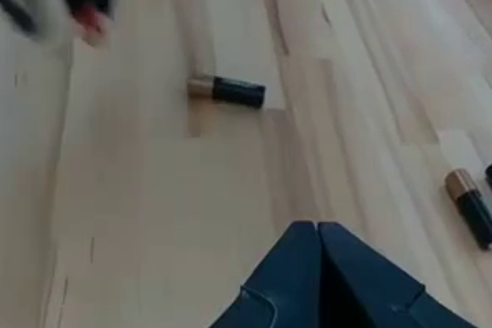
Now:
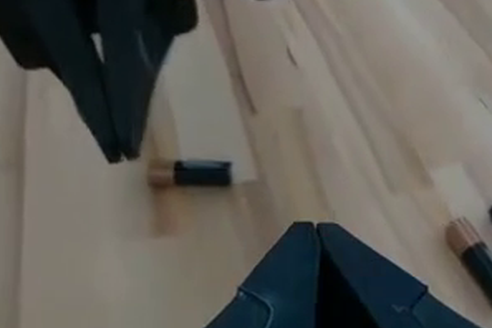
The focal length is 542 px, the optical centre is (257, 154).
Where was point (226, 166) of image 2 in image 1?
[260, 89]
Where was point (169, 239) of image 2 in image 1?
[201, 141]
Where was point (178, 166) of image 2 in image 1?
[217, 81]
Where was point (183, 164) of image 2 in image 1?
[222, 80]
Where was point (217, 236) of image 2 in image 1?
[245, 146]
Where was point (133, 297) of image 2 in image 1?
[163, 180]
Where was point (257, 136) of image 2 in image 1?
[289, 74]
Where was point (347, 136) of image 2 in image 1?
[368, 90]
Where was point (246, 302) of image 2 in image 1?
on the gripper
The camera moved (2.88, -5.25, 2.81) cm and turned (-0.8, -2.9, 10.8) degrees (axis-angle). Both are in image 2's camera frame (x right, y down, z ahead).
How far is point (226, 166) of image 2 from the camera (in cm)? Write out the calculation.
Match in image 1: (260, 89)
Lens distortion: small
Corrected for the turn = (260, 89) rotated by (0.8, 2.9, -10.8) degrees = (274, 79)
Shift in y = 79 − 166 = -87 px
Pixels from centre = 79 − 154 = -75 px
Depth = (focal length × move down − pixels from centre × move ahead) ÷ shift = (542 × (-5.25) − (-75) × 2.81) ÷ (-87) = (-2845.5 − (-210.75)) ÷ (-87) = -2634.75 ÷ (-87) = 30.3 cm
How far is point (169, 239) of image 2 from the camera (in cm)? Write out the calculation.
Match in image 1: (201, 141)
Lens distortion: small
Corrected for the turn = (201, 141) rotated by (0.8, 2.9, -10.8) degrees = (226, 142)
Shift in y = 142 − 239 = -97 px
Pixels from centre = 142 − 154 = -12 px
Depth = (focal length × move down − pixels from centre × move ahead) ÷ shift = (542 × (-5.25) − (-12) × 2.81) ÷ (-97) = (-2845.5 − (-33.72)) ÷ (-97) = -2811.78 ÷ (-97) = 29.0 cm
